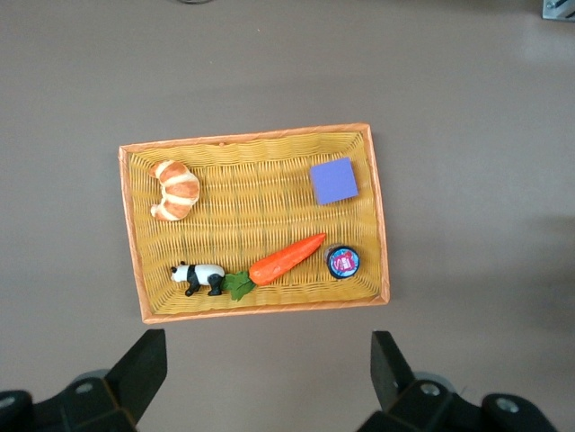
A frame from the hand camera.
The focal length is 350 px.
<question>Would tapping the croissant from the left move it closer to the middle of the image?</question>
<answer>Yes.</answer>
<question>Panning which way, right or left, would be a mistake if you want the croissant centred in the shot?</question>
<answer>Right.</answer>
